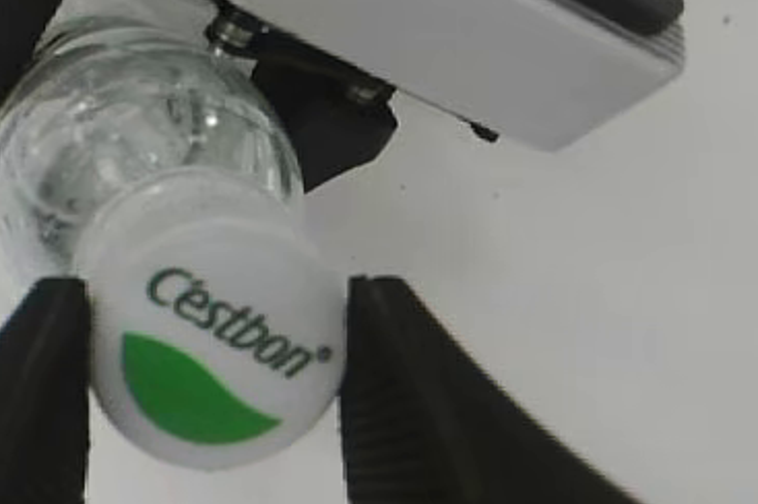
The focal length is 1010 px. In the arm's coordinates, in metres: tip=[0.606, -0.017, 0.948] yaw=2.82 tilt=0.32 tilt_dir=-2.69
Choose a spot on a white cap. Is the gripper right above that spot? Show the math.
White cap: at (217, 306)
Spot straight below the gripper: (220, 356)
Error right in the image ≈ -0.002 m
Error up in the image ≈ 0.009 m
Image right, in the arm's axes = (cos(yaw), sin(yaw)) = (cos(2.82), sin(2.82)) = (-0.949, 0.316)
Image up, in the arm's axes = (-sin(yaw), cos(yaw)) = (-0.316, -0.949)
Move = error right · image right + error up · image up = -0.002 · (-0.949, 0.316) + 0.009 · (-0.316, -0.949) = (-0.001, -0.009) m
Target = tip + move = (0.606, -0.017) + (-0.001, -0.009) = (0.605, -0.026) m
Distance to move = √((-0.001)² + (-0.009)²) = 0.009 m
Lined up (within 0.02 m)? 0.009 < 0.02, so yes
